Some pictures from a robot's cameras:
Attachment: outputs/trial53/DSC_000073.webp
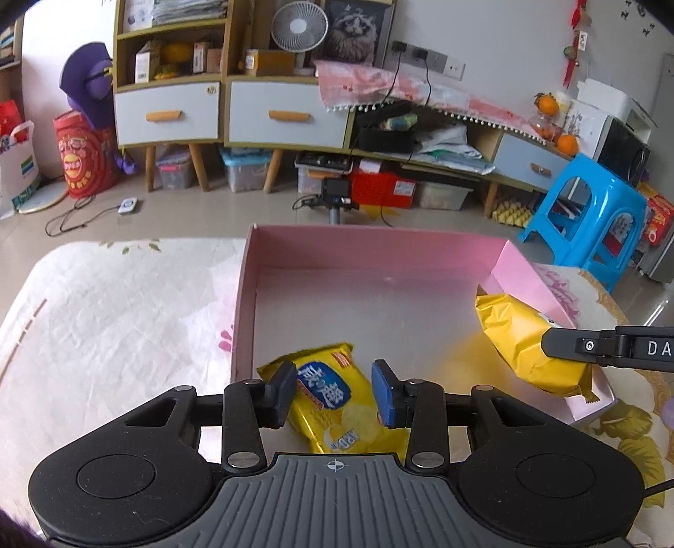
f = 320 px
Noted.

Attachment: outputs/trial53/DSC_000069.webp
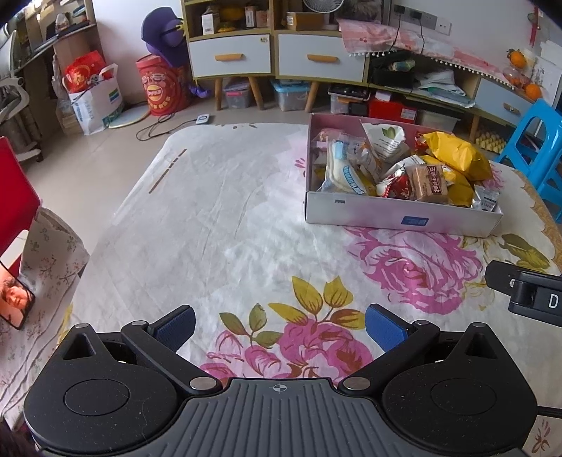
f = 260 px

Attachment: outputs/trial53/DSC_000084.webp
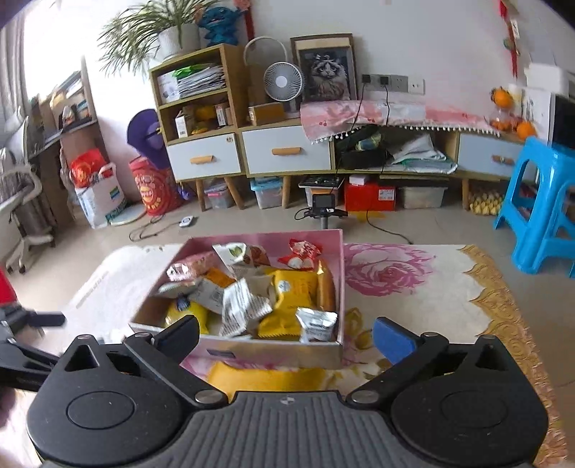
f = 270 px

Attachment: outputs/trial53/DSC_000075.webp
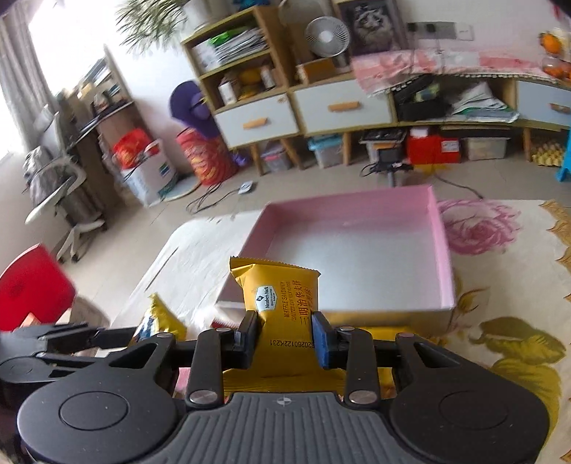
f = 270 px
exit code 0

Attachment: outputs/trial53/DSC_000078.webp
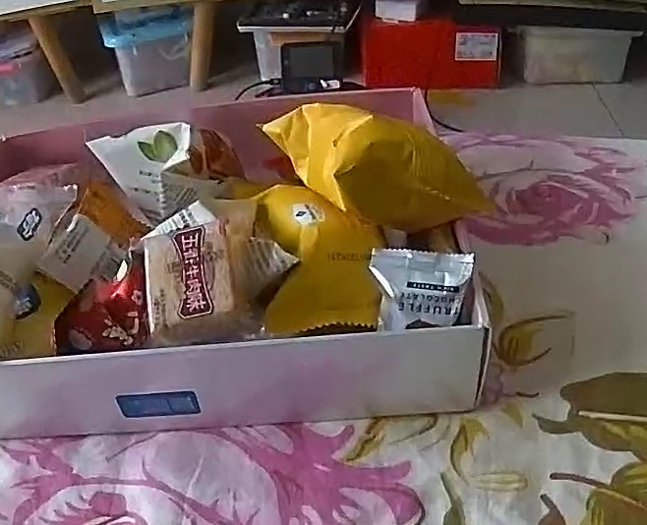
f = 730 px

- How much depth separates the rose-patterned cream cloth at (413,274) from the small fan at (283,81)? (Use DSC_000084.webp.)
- about 0.625 meters
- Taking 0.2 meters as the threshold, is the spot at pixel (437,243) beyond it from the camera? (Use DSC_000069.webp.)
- yes
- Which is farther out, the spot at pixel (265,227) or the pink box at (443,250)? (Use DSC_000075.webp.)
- the spot at pixel (265,227)
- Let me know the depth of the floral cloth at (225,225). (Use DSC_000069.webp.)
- about 0.299 meters
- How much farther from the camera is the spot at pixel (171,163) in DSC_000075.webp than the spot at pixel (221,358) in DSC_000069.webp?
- 1.564 meters
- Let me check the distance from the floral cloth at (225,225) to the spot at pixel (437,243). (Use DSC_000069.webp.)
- about 0.251 meters
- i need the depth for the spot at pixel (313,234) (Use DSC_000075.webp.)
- about 0.401 meters
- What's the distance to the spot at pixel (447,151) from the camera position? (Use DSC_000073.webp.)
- about 0.954 meters
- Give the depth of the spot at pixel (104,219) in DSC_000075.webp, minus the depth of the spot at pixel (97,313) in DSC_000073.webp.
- 1.682 meters
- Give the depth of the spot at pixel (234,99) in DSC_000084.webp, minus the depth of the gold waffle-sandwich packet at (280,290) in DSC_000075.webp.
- 0.825 meters
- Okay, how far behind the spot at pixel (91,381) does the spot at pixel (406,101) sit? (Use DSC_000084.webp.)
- about 0.977 meters
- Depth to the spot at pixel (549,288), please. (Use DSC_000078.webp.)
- about 0.345 meters
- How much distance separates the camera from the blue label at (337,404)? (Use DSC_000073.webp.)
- about 0.161 meters
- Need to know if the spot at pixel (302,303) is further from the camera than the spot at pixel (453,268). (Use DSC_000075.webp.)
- no
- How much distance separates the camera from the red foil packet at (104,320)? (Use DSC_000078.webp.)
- about 0.278 meters
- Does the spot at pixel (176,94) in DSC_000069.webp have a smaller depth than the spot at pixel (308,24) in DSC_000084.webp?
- no
